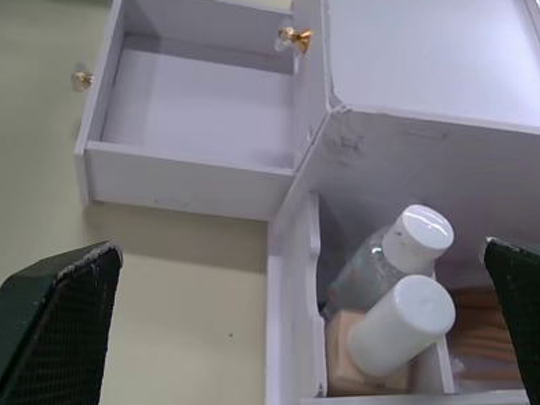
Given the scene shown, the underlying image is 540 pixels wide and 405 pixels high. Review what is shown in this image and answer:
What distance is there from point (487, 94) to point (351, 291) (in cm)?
11.4

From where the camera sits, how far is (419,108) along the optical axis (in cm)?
23.8

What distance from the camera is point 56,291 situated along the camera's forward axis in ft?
0.236

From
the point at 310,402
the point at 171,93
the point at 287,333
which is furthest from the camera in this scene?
the point at 171,93

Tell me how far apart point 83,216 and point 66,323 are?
0.805 ft

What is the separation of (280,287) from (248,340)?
0.110ft

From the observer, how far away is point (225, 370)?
0.277m

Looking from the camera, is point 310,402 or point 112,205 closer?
point 310,402

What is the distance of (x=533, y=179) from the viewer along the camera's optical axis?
0.265 m

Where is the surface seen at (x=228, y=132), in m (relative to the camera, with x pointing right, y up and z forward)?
(-0.027, 0.046, 0.355)

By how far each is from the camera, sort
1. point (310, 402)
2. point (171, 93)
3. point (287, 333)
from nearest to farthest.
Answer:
point (310, 402) < point (287, 333) < point (171, 93)

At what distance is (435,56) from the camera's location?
0.871 ft

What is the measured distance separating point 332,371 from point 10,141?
0.234 meters

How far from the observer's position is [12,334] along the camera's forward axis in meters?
0.063

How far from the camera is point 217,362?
27.8 cm

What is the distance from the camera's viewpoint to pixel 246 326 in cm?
29.3

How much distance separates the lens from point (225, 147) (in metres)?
0.345

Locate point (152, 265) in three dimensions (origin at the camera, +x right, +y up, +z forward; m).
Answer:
(-0.066, -0.035, 0.299)

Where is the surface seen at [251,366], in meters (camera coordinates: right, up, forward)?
(-0.010, -0.087, 0.282)

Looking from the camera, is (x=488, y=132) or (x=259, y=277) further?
(x=259, y=277)

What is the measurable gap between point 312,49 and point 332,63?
0.041 meters

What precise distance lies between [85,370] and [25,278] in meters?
0.017

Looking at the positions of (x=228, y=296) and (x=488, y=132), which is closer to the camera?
(x=488, y=132)
